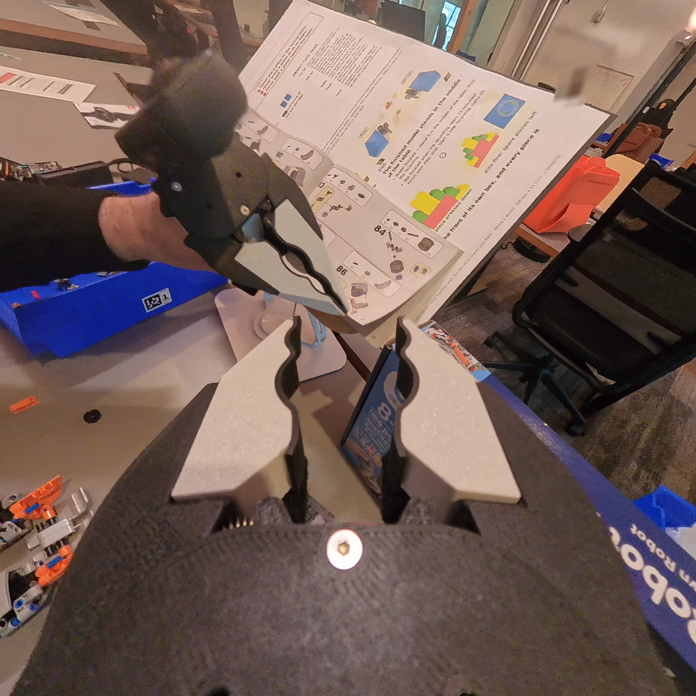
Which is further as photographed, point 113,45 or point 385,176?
point 113,45

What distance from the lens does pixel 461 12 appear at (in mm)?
4158

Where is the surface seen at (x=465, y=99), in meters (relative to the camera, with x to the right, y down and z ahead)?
(0.121, -0.255, 0.300)

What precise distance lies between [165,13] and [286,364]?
306.4 centimetres

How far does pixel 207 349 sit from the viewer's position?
0.445 meters

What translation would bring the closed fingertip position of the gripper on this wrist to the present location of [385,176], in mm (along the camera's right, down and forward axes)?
(40, -172, 166)

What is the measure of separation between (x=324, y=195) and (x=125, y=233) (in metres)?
0.196

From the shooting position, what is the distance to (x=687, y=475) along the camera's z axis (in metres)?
1.523

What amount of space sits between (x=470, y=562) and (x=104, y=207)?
0.343 metres

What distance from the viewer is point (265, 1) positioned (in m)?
3.776

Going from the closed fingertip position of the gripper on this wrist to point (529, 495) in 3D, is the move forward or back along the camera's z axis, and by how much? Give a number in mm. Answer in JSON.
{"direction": "back", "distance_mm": 91}

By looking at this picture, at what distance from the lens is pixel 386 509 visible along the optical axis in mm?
347

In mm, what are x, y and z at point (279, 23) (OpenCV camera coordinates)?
(-94, -447, 402)

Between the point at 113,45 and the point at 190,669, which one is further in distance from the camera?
the point at 113,45

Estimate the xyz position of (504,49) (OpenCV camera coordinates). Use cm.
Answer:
(266.7, -509.5, 497.8)

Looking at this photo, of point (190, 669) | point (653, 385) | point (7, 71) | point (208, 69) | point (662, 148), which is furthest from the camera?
point (662, 148)

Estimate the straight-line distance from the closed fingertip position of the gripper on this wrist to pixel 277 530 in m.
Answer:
0.112

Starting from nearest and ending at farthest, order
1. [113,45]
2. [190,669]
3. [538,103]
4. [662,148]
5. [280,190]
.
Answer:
[190,669] → [280,190] → [538,103] → [113,45] → [662,148]

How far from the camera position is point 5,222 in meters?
0.233

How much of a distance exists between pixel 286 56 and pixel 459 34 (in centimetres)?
595.4

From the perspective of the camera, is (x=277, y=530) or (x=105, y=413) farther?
(x=105, y=413)

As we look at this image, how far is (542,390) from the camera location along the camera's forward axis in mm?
1694

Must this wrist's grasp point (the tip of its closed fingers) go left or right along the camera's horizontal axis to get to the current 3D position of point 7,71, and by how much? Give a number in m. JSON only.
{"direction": "left", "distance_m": 1.113}

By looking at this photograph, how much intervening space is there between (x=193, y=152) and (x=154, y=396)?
347mm

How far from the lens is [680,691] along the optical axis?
145mm

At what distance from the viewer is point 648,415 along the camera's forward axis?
175.8cm

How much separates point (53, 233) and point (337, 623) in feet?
1.139
